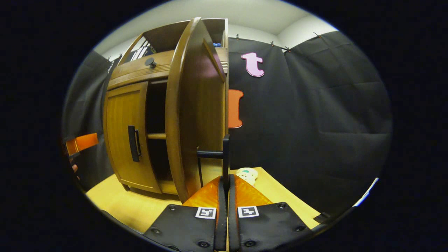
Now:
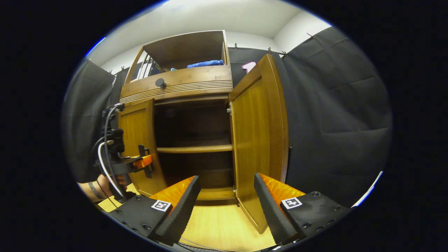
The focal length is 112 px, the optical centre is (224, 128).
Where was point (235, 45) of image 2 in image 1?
[237, 36]
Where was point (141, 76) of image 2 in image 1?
[134, 59]
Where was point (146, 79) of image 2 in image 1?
[137, 60]
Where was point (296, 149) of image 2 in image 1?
[291, 146]
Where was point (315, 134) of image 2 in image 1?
[312, 132]
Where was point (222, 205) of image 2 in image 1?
hidden
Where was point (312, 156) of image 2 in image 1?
[308, 155]
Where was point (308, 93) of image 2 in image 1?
[309, 89]
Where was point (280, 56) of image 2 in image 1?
[283, 51]
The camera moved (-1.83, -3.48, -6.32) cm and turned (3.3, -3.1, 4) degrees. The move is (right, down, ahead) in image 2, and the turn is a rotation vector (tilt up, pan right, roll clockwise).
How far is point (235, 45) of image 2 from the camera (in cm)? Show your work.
In image 1: (237, 36)
Lens distortion: too large to triangulate
Estimated depth ~ 94.2 cm
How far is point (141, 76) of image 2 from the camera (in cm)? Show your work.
In image 1: (134, 59)
Lens distortion: too large to triangulate
Estimated depth ~ 47.3 cm
